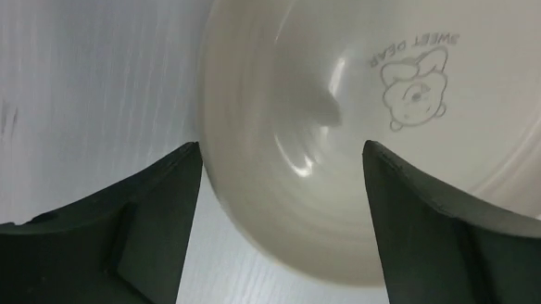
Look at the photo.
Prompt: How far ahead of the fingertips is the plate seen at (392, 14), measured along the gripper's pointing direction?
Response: 0.044 m.

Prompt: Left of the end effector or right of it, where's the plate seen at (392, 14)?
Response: Right.

